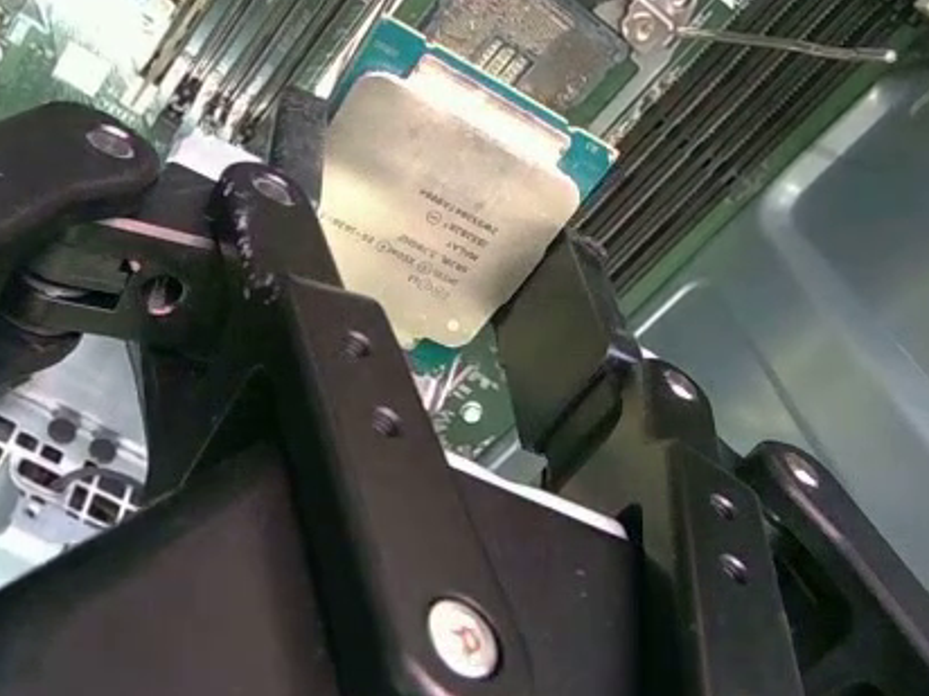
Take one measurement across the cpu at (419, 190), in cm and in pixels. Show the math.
Physical span ≈ 4.2 cm
Endpoints: (325, 133), (537, 262)
Apparent span = √((537 − 325)² + (262 − 133)²) = 248 px
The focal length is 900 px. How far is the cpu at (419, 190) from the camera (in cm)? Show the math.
Distance = focal length × physical span ÷ apparent span = 900 × 4.2 ÷ 248 = 15.2 cm
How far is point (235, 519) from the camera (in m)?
0.070
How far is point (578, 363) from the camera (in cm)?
13.0
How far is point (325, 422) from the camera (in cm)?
7.4
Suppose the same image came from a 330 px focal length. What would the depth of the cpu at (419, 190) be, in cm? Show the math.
Distance = focal length × physical span ÷ apparent span = 330 × 4.2 ÷ 248 = 5.6 cm
